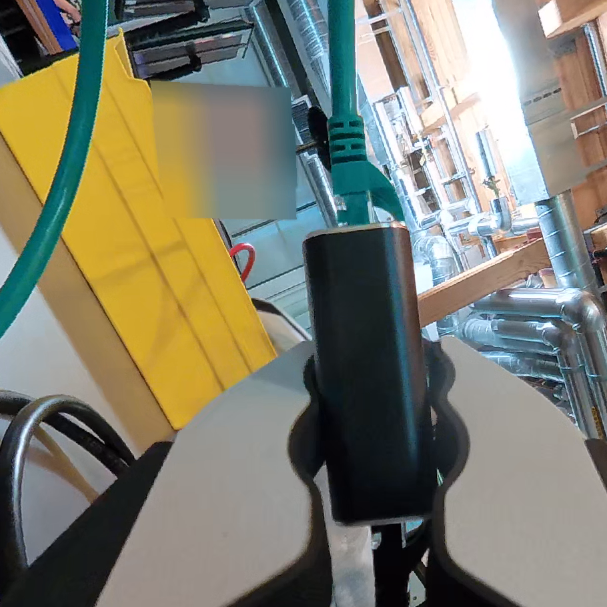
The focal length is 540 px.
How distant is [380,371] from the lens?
0.336 feet

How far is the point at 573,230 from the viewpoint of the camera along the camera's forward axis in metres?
2.841

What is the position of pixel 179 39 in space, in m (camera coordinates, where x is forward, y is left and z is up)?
(1.527, 0.284, 0.637)

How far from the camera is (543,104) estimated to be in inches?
108.24

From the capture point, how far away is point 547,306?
2.857 metres

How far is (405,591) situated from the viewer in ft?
0.358

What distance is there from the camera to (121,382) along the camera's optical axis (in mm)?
366

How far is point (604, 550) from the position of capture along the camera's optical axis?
6.3cm

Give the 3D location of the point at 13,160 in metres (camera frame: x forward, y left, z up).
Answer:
(0.419, 0.189, 0.090)

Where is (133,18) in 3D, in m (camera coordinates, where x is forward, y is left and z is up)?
(1.334, 0.339, 0.590)

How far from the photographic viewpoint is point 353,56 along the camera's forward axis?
0.120m

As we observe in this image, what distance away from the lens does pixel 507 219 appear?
3.183 meters
